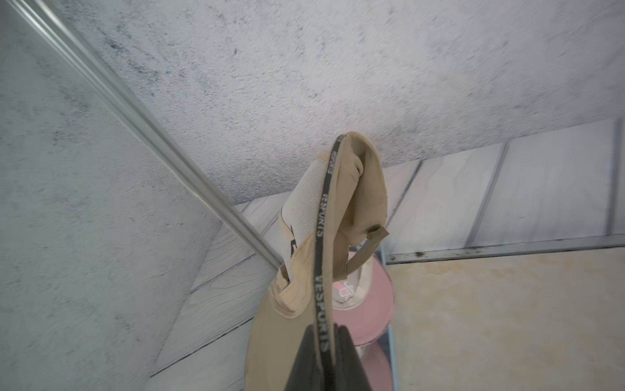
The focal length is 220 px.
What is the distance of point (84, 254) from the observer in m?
0.32

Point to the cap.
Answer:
(365, 202)

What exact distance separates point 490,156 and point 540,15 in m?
0.16

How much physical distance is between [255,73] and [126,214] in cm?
31.7

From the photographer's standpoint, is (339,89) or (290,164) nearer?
(339,89)

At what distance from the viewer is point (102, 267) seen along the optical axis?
13.33 inches

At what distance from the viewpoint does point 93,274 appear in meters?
0.33

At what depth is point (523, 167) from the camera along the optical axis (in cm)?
33.7

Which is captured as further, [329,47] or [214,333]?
[214,333]

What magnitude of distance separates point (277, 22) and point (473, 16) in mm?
236

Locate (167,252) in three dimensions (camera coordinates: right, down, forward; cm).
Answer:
(-30.3, 8.3, 43.4)

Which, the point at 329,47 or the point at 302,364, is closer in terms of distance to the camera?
the point at 302,364

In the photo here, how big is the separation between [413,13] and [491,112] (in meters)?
0.18

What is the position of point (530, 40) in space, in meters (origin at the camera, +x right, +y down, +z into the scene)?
(0.256, -0.191, 0.268)

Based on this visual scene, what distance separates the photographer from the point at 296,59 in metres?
0.32

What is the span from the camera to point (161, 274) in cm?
41.8

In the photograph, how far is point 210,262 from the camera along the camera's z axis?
496 millimetres

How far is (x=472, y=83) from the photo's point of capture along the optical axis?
300 millimetres
